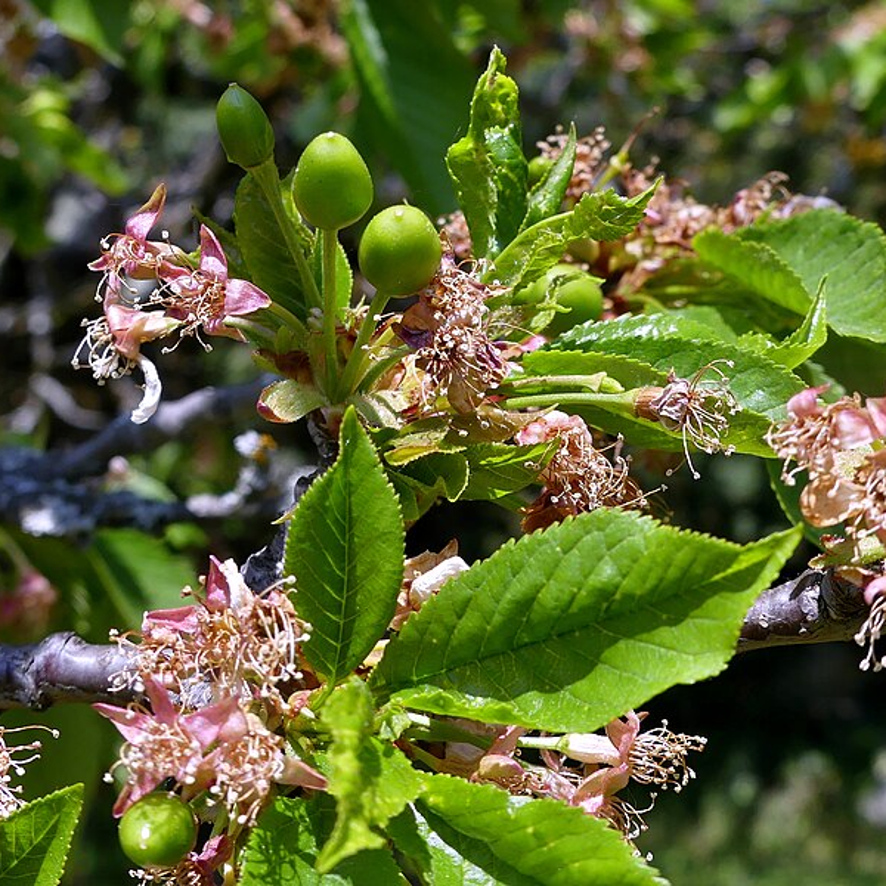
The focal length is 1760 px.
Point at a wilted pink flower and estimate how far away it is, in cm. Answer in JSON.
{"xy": [222, 638], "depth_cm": 21.1}
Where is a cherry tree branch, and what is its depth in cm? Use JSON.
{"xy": [89, 671], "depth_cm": 24.2}
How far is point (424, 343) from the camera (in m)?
0.221
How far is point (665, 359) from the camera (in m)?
0.235
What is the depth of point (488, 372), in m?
0.222
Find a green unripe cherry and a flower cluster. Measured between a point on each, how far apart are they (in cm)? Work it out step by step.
Green unripe cherry: pixel (331, 183), depth: about 21.6 cm
Flower cluster: pixel (213, 700), depth: about 21.1 cm
Offset across the image: about 6.4 cm
Depth offset = 21.6 - 21.1 = 0.5 cm
Straight-line distance = sqrt(offset across the image^2 + depth offset^2) = sqrt(6.4^2 + 0.5^2) = 6.4 cm
